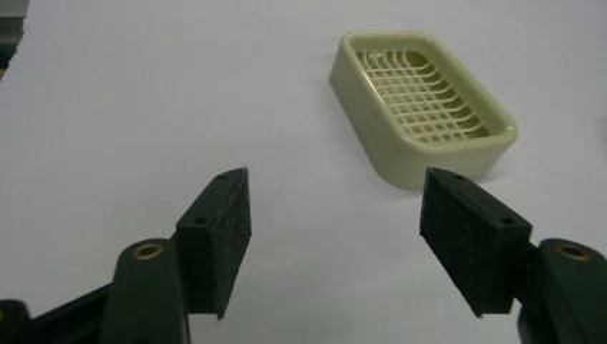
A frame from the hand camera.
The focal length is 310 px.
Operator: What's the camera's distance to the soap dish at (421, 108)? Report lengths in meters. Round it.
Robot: Maybe 0.21 meters.
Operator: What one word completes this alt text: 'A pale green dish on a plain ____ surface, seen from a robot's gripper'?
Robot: white
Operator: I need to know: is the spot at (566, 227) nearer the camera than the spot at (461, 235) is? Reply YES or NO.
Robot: NO
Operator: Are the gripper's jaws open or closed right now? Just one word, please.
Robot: Open
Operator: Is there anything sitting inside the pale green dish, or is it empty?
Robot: it's empty
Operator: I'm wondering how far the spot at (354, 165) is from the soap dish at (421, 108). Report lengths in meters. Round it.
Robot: Around 0.07 meters.
